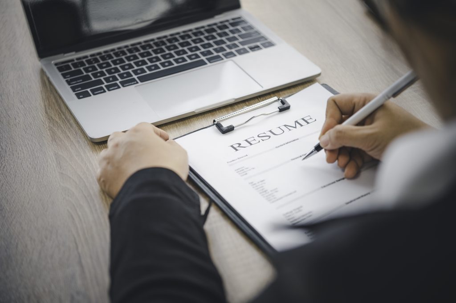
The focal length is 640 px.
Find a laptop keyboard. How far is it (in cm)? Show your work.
Position in the image: (160, 57)
Opposite edges: (65, 80), (260, 33)
Apparent span = √((260 − 65)² + (80 − 33)²) = 201 px
Real span ≈ 26.9 cm
Distance = focal length × real span ÷ apparent span = 640 × 26.9 ÷ 201 = 85.7 cm
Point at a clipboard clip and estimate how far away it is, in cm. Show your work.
Position in the image: (250, 109)
Opposite edges: (215, 126), (286, 101)
Apparent span = √((286 − 215)² + (126 − 101)²) = 75 px
Real span ≈ 9.1 cm
Distance = focal length × real span ÷ apparent span = 640 × 9.1 ÷ 75 = 77.7 cm
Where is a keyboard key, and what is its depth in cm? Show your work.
Position in the image: (171, 70)
Opposite edges: (137, 79), (205, 62)
Apparent span = √((205 − 137)² + (79 − 62)²) = 70 px
Real span ≈ 9.1 cm
Distance = focal length × real span ÷ apparent span = 640 × 9.1 ÷ 70 = 83.2 cm
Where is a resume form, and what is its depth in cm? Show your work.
Position in the image: (278, 170)
Opposite edges: (181, 137), (367, 205)
Apparent span = √((367 − 181)² + (205 − 137)²) = 198 px
Real span ≈ 21.3 cm
Distance = focal length × real span ÷ apparent span = 640 × 21.3 ÷ 198 = 68.8 cm
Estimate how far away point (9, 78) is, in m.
0.83
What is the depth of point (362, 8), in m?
1.01
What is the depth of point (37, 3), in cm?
80.0
